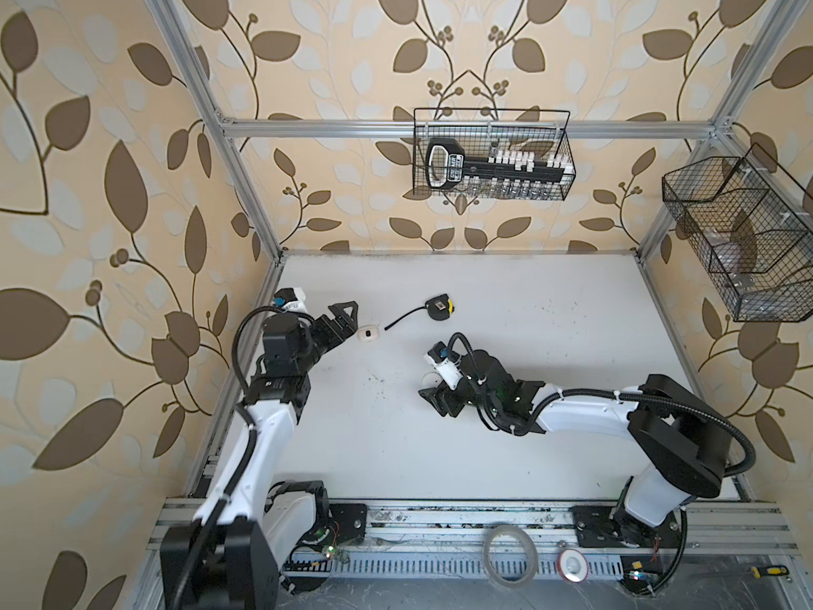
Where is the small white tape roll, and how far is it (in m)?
(570, 562), 0.707 m
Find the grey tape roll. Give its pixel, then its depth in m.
(518, 531), 0.707 m
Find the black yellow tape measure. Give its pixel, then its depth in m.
(440, 308), 1.050 m
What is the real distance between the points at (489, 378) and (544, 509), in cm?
34.4
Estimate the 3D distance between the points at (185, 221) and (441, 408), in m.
0.679
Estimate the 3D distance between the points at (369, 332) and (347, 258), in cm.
31.0
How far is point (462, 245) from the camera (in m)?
1.245
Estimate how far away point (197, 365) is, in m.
0.883
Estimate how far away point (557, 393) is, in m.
0.587
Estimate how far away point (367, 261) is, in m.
1.215
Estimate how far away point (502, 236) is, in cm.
120.6
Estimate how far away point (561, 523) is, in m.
0.761
